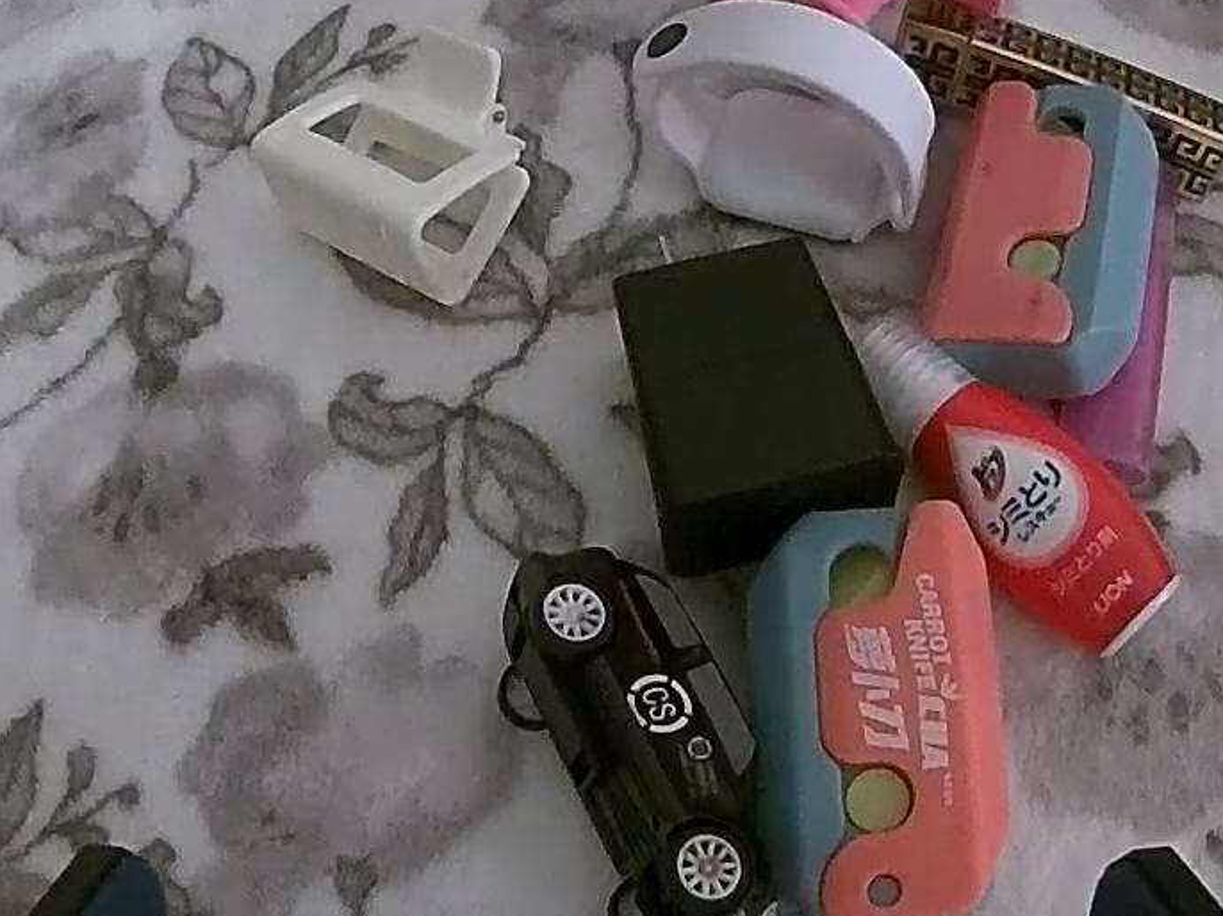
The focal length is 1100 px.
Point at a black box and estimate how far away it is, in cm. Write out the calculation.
Position in the image: (747, 401)
Opposite edges: (641, 430), (866, 378)
Size in the image = sqrt((866 - 641)^2 + (430 - 378)^2) = 231 px
Actual size ≈ 4.1 cm
Distance from the camera = focal length * actual size / size in the image = 1100 * 4.1 / 231 = 19.5 cm
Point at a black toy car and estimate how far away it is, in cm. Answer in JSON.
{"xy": [640, 758], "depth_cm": 16.7}
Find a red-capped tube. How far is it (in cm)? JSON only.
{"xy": [1038, 505], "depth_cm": 18.4}
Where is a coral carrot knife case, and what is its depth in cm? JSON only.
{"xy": [886, 736], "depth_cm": 17.2}
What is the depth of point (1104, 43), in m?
0.244
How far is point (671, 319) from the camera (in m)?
0.197
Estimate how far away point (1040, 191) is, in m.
0.203
